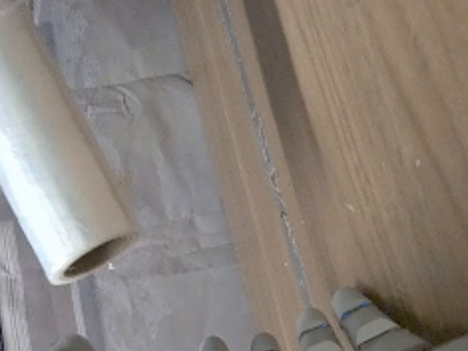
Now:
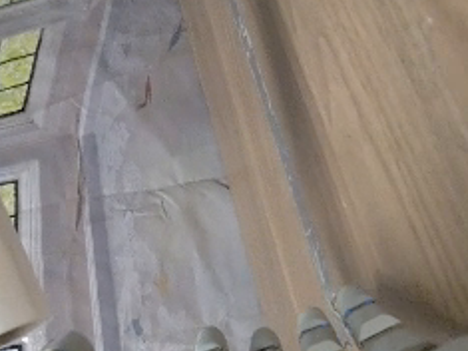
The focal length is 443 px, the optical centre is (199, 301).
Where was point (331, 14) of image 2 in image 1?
out of view
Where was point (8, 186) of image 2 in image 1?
out of view
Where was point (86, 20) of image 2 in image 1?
out of view
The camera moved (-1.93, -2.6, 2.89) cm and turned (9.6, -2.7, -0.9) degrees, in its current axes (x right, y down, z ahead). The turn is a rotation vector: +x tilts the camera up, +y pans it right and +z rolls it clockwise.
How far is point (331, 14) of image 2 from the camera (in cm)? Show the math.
Match in image 1: out of view, so can't triangulate
Depth by eye ≈ 19.2 cm
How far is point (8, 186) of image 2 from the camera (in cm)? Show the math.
Match in image 1: out of view, so can't triangulate
Depth by eye ≈ 62.1 cm
